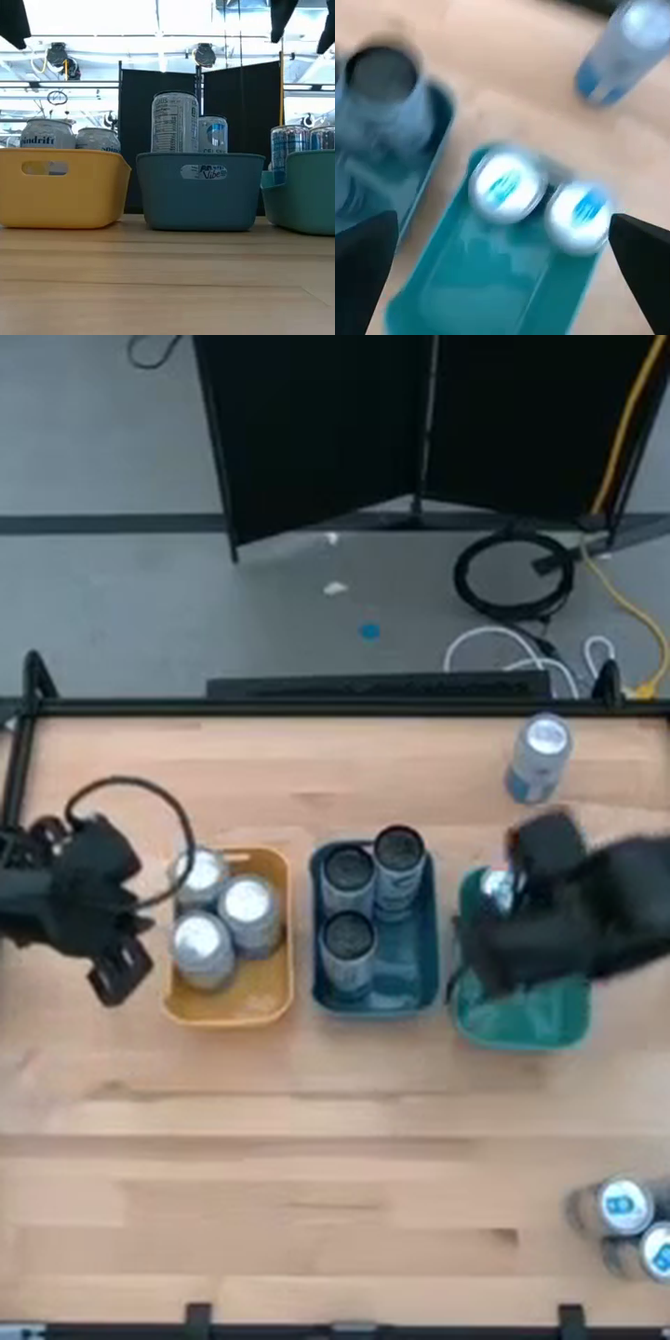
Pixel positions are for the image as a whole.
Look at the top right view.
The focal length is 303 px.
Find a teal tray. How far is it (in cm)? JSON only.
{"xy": [456, 278], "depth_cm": 32.6}
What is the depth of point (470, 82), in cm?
38.3
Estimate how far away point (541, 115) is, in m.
0.38
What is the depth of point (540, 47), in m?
0.40
